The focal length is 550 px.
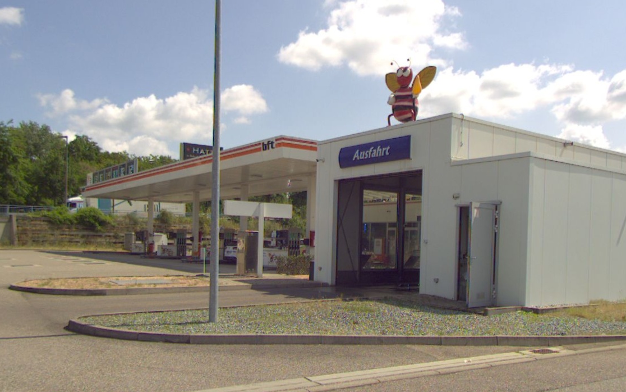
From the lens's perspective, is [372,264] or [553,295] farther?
[372,264]

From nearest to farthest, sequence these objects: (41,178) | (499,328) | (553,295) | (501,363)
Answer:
(501,363) → (499,328) → (553,295) → (41,178)

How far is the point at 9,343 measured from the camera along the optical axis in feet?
23.1

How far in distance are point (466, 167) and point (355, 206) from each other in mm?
6171

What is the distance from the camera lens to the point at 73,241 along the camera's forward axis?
164 feet

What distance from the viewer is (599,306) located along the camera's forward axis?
12344 millimetres

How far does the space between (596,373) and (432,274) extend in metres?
7.08

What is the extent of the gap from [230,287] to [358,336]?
22.3 ft

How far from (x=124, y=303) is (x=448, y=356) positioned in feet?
22.0

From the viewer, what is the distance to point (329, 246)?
17.4 metres

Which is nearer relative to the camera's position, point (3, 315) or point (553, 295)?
point (3, 315)

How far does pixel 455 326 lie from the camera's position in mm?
9555

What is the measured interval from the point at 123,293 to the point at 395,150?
7.89m

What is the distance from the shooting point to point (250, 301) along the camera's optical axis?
10978 mm

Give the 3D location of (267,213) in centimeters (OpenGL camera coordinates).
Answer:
(-152, -54, -1824)

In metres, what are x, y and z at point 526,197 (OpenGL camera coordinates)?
(4.60, -0.05, -12.37)

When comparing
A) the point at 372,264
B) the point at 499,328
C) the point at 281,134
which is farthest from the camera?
the point at 281,134

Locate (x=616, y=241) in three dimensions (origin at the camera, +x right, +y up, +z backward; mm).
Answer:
(7808, -1165, -14801)

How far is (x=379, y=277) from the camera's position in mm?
19634

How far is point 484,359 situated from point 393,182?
42.7ft

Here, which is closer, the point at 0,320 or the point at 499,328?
the point at 0,320

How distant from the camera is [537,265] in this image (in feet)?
41.3

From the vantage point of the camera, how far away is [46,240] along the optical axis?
48430 mm
